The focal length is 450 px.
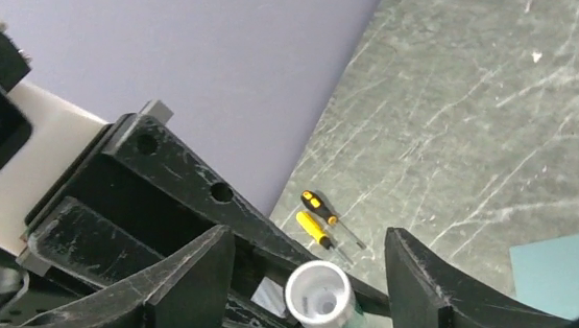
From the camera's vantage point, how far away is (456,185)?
0.536m

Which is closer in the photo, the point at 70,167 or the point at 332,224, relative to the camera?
the point at 70,167

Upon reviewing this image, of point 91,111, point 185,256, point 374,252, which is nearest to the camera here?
point 185,256

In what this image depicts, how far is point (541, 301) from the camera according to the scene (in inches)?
16.49

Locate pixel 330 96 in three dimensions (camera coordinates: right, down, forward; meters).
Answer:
(0.075, -0.121, 0.817)

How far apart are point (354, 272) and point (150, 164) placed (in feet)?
1.650

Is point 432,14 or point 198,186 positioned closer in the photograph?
point 198,186

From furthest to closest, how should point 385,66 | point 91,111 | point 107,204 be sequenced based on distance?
point 385,66 > point 91,111 > point 107,204

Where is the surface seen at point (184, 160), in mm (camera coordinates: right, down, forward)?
(-40, -1, 177)

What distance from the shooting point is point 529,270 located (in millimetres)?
437

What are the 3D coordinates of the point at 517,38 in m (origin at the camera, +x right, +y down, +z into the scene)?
(0.275, -0.151, 0.526)

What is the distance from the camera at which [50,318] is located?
8.1cm

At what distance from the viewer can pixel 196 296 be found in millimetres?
110

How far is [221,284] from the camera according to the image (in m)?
0.134

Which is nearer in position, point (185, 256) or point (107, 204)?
point (185, 256)

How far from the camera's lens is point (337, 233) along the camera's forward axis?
0.679 metres

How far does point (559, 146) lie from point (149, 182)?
0.434 metres

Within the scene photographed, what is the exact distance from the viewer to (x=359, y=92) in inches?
28.88

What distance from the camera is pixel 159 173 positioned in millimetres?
173

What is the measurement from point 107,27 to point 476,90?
0.487 meters

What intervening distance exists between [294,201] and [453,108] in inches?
12.90

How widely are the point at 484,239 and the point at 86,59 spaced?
0.555m

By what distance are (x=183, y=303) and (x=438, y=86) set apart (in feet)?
1.866
